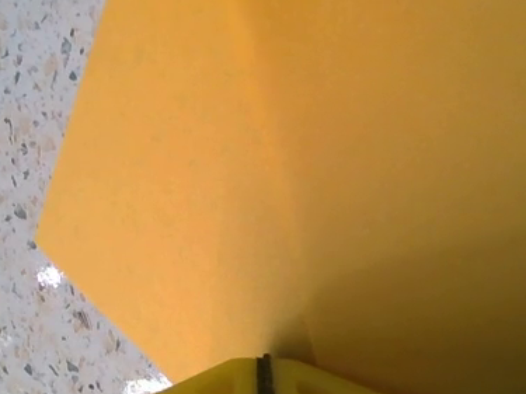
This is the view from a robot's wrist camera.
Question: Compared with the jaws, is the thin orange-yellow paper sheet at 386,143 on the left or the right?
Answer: Right.

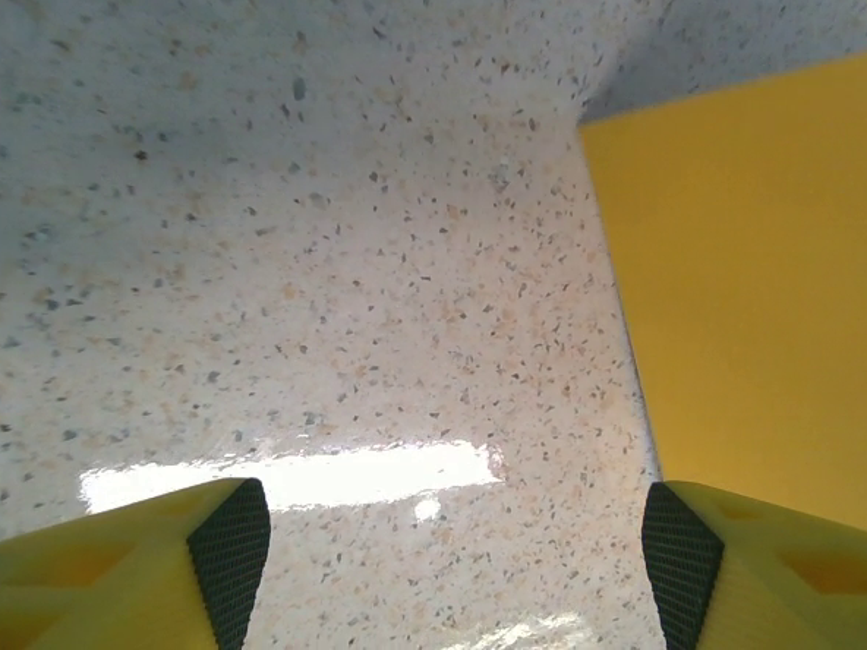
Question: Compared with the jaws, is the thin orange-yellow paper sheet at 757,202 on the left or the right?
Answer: Right.

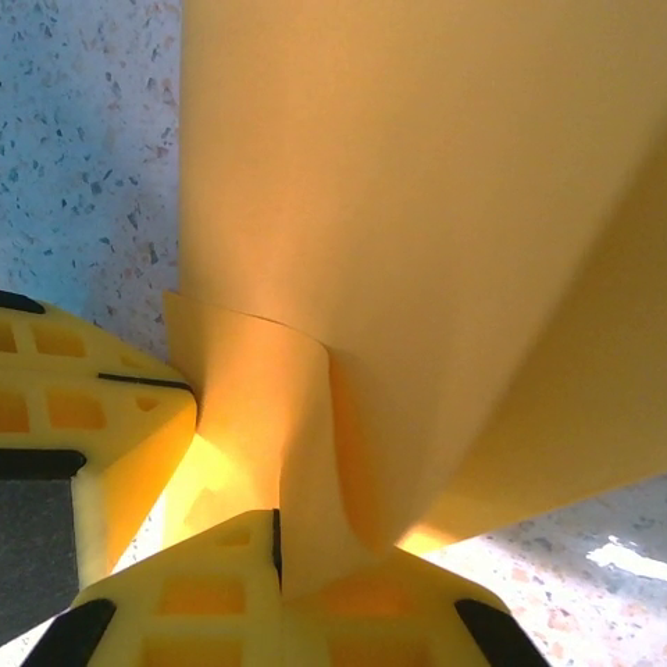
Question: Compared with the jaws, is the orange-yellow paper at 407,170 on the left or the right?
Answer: Right.

